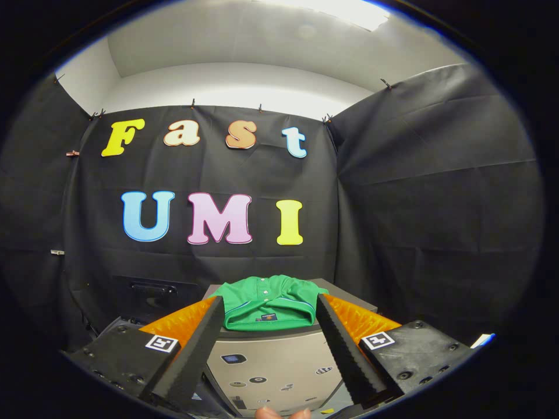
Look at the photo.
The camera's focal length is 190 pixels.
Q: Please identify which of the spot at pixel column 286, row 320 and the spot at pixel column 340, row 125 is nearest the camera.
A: the spot at pixel column 286, row 320
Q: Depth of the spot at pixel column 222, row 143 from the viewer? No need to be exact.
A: 110 cm
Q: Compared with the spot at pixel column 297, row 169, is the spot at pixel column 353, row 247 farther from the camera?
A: no
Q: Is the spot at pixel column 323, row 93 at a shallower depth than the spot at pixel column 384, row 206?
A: no
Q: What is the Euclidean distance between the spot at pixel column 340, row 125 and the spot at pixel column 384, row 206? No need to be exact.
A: 76 cm
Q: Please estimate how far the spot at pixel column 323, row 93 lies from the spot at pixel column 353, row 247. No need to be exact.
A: 172 cm
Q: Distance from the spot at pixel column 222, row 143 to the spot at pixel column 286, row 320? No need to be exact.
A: 114 cm
